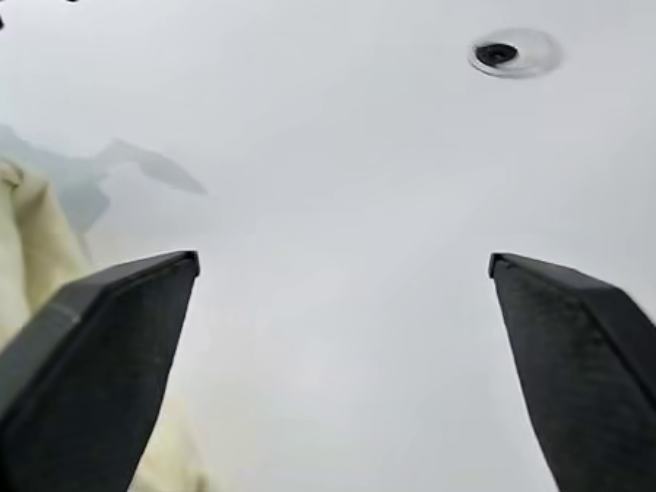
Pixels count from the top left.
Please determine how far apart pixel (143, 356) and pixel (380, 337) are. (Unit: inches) I'd say 4.6 in.
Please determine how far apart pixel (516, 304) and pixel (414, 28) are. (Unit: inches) I'd say 12.3 in.
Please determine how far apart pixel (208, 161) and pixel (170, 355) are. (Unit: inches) I'd say 8.2 in.
